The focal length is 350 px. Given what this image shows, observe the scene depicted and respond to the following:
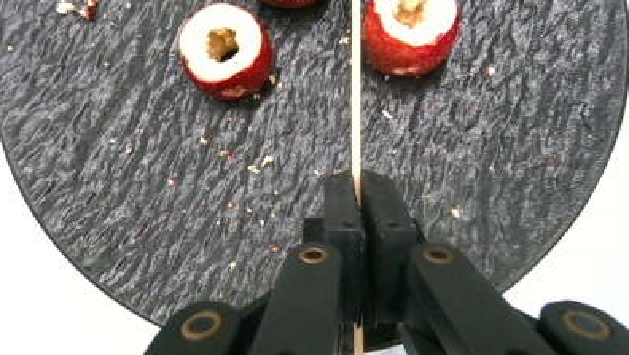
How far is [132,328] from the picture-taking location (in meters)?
0.125

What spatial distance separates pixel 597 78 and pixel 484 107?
3.4 cm

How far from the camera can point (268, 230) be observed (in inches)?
4.49

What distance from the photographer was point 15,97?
0.117 meters

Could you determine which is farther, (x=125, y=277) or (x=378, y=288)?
(x=125, y=277)

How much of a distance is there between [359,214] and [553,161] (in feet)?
0.226

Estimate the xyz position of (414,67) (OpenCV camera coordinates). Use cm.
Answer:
(3.2, -3.5, 11.1)

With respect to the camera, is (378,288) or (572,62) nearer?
(378,288)

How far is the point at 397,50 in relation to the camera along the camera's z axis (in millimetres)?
106

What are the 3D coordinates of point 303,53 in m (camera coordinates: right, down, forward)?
(-0.004, -0.045, 0.127)

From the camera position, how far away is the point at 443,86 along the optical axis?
0.396 feet

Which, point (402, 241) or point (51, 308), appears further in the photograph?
point (51, 308)

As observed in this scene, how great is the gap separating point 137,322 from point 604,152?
0.541ft

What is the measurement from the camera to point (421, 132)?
11.9 cm

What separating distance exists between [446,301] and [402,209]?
0.028m

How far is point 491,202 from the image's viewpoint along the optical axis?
0.352 feet

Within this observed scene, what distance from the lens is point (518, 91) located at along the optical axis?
0.115m

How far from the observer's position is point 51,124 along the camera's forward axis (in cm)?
11.7

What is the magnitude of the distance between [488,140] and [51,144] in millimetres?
145

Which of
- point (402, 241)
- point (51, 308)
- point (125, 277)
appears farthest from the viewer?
point (51, 308)

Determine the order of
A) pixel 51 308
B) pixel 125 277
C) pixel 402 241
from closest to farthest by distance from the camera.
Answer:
pixel 402 241, pixel 125 277, pixel 51 308

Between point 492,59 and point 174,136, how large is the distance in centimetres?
11.4

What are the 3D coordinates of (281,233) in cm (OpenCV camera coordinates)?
(-1.1, 1.8, 11.4)
